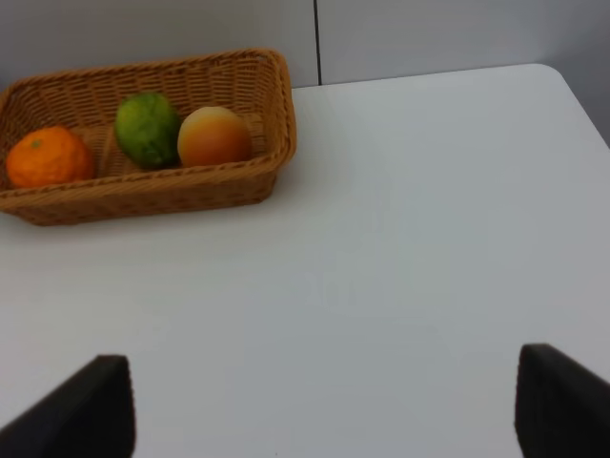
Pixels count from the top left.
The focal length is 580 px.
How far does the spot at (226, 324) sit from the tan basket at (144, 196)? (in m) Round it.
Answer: 0.14 meters
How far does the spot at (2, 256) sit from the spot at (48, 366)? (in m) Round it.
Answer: 0.14 meters
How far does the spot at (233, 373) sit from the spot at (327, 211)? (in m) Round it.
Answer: 0.18 meters
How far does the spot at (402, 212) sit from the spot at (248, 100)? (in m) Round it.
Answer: 0.23 meters
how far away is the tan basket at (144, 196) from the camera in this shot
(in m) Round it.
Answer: 0.52 meters
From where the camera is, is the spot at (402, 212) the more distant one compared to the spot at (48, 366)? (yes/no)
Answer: Yes
